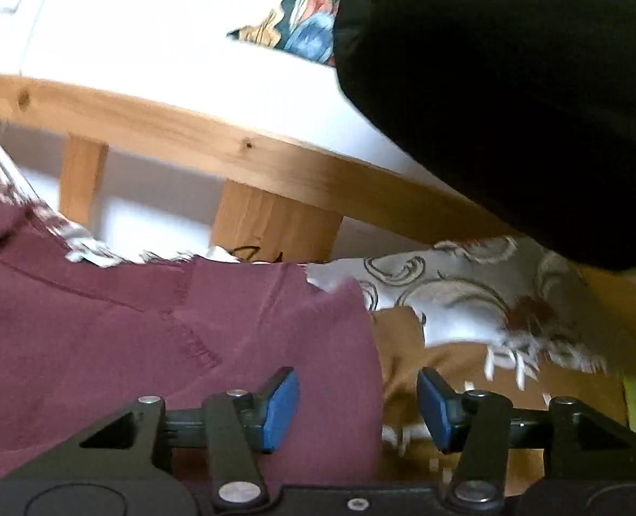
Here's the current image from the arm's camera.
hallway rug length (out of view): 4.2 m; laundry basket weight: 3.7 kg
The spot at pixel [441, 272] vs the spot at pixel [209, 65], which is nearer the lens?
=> Closer: the spot at pixel [441, 272]
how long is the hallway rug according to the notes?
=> the notes say the hallway rug is 4.2 m long.
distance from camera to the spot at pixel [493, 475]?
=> 56 mm, roughly.
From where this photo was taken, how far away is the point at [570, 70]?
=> About 104 mm.
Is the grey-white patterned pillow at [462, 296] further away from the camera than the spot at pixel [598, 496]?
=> yes
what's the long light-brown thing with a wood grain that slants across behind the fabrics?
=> it's a wooden rail, part of some kind of wooden frame.
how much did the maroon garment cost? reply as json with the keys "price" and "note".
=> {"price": null, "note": "can't tell the price from a photo"}
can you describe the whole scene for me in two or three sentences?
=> a gripper with blue pads on its fingers is pointed at some fabric, with a maroon piece on the left and a brown piece with white lettering on the right. behind them there's a shiny silvery patterned fabric and a wooden rail against a white wall. a big dark shape blocks the upper right corner.
